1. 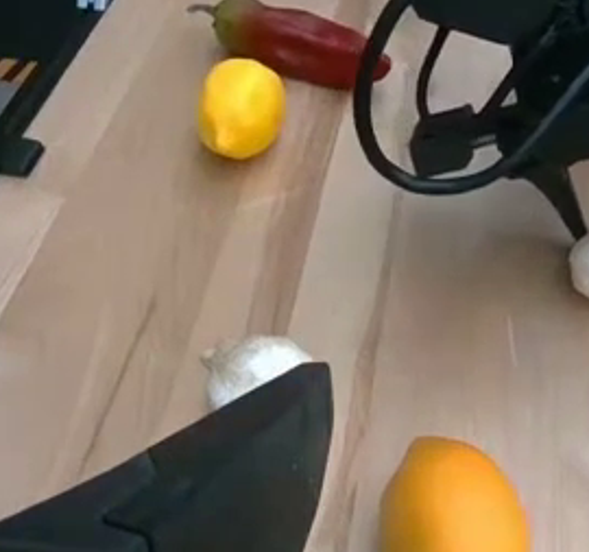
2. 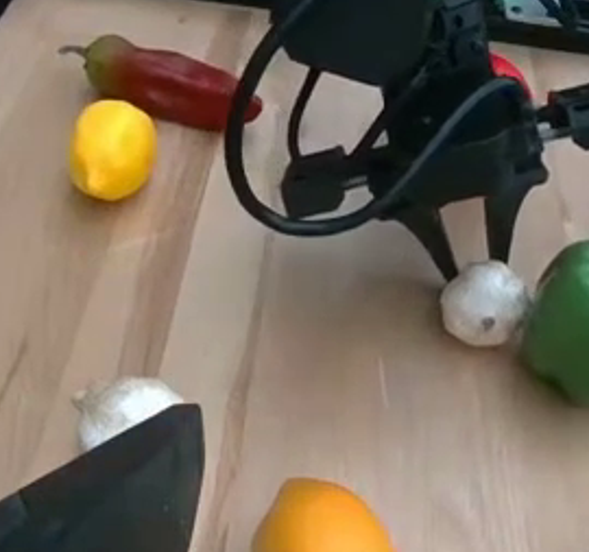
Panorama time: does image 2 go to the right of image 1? Yes
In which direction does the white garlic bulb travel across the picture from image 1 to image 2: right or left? Left
